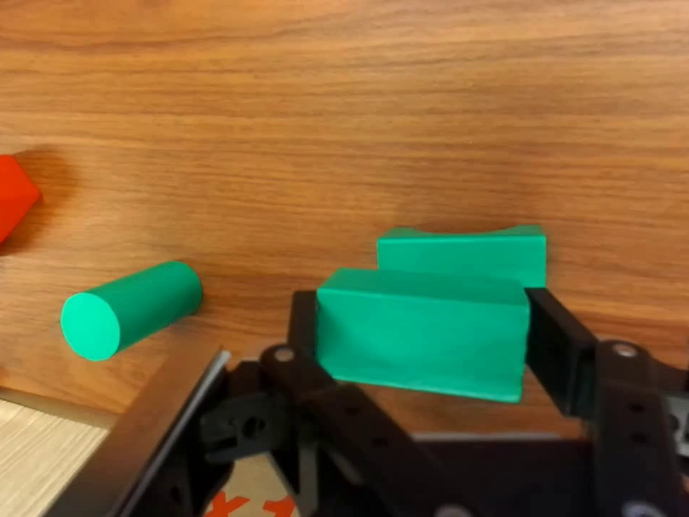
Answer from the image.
If the rectangular green block at column 420, row 331 were in the middle of the frame, which direction, left or right, would the camera turn to put the cylinder at column 117, row 313 there instead?
Left
If the column index for the rectangular green block at column 420, row 331 were accidentally copied from the cylinder at column 117, row 313, would it be too small or too large, with columns numbered left to right?
Too small
